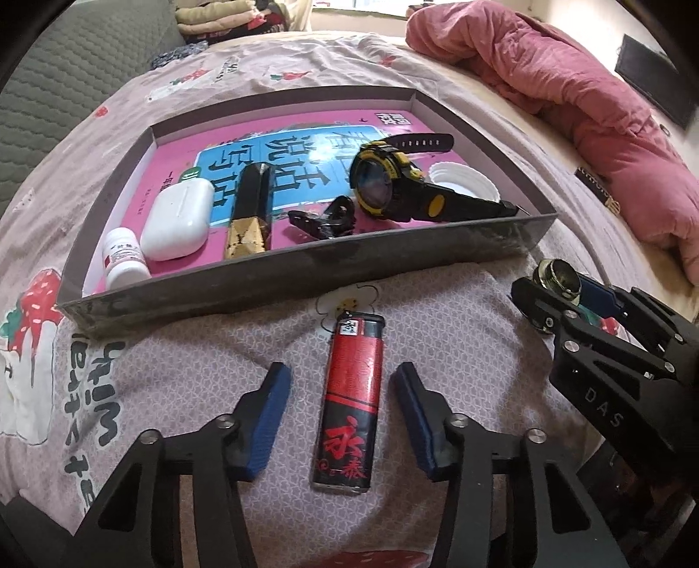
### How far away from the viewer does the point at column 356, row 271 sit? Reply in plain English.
The distance from the camera to the point at column 356, row 271 is 124 mm.

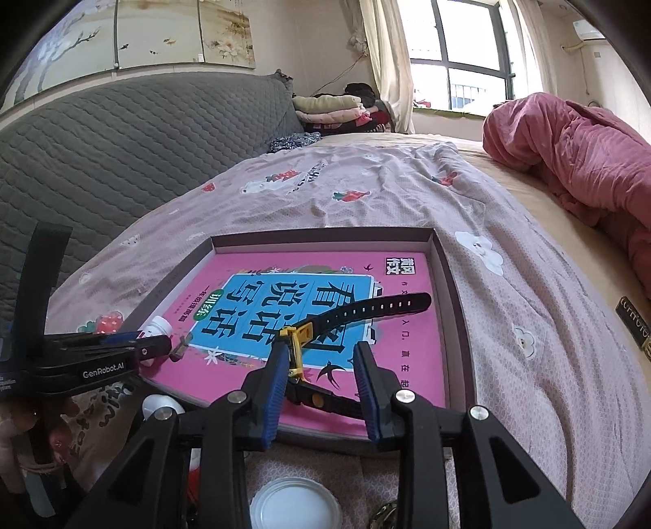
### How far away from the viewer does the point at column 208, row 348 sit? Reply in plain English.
The distance from the camera to the point at column 208, row 348 is 200 mm.

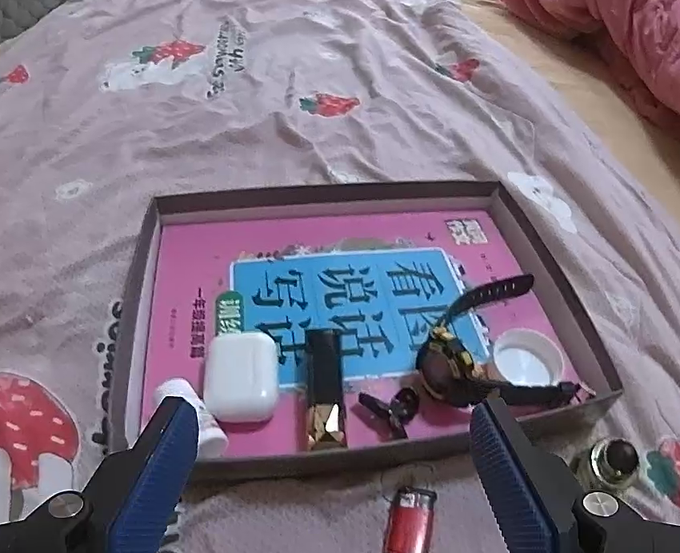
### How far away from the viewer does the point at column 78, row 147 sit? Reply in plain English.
The distance from the camera to the point at column 78, row 147 is 467 mm.

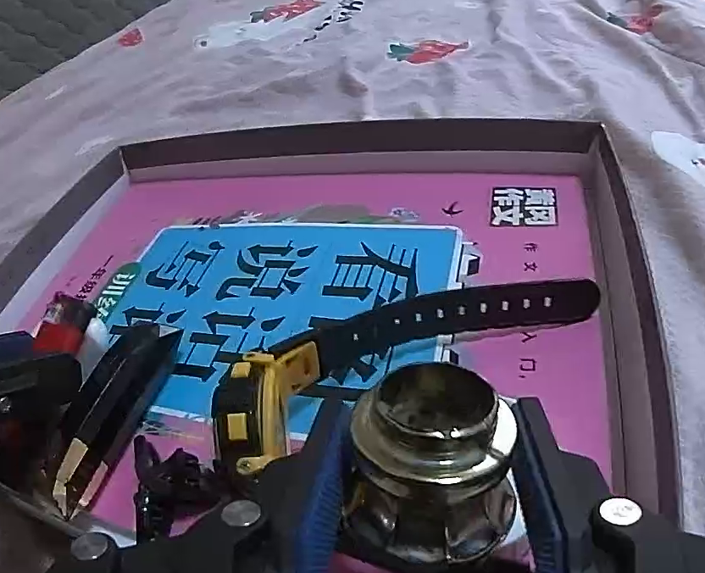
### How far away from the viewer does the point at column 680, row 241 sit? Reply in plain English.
The distance from the camera to the point at column 680, row 241 is 200 mm.

